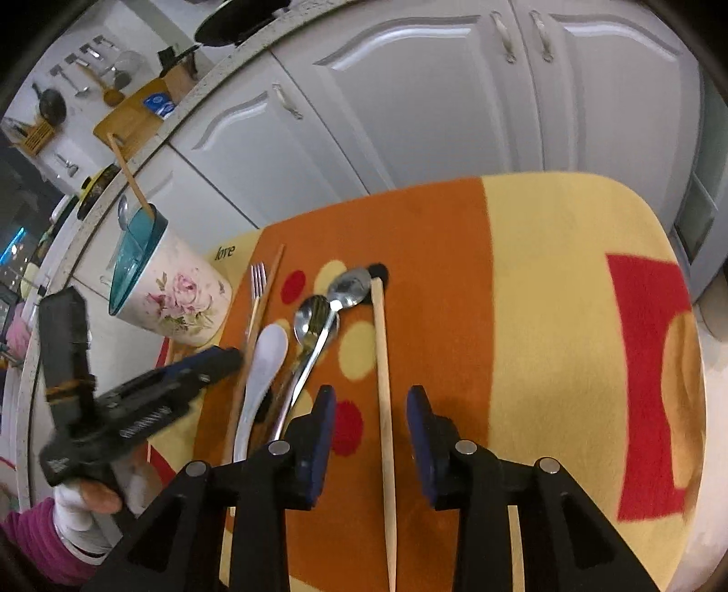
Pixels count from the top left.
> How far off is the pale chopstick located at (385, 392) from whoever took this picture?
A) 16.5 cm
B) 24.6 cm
A
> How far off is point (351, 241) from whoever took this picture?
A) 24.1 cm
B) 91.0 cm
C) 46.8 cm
A
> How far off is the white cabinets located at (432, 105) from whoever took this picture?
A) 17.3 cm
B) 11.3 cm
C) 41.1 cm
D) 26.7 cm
C
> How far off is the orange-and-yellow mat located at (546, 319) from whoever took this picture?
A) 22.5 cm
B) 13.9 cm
B
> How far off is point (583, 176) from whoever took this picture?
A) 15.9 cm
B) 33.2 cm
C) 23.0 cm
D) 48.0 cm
A
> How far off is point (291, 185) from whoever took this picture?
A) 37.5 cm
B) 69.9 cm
B
